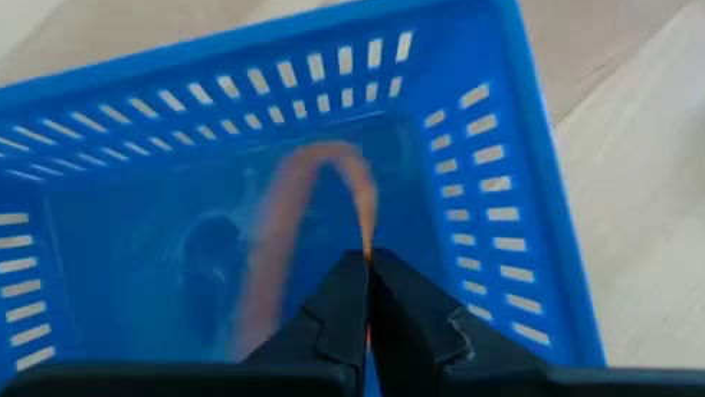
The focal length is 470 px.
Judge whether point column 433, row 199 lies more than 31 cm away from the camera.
nope
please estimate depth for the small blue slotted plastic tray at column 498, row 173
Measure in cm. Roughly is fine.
~11 cm
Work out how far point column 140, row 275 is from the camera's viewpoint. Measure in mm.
~145 mm
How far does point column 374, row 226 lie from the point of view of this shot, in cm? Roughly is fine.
~15 cm
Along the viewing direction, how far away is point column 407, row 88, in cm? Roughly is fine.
~13 cm
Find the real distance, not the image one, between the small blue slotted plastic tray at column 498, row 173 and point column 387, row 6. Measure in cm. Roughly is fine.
~4 cm
